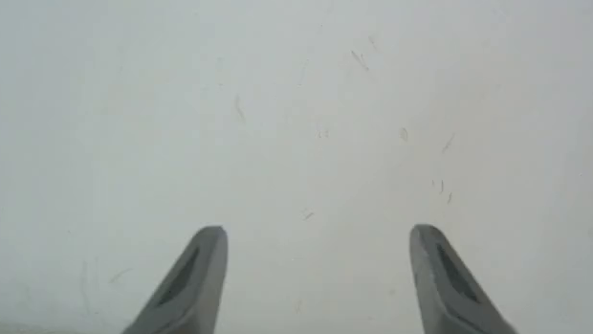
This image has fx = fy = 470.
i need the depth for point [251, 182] 56.1 cm.
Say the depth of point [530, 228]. 65.0 cm.
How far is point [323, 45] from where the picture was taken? 52.8 cm.
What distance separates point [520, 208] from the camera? 63.7 cm.
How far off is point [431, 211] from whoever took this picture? 61.3 cm.
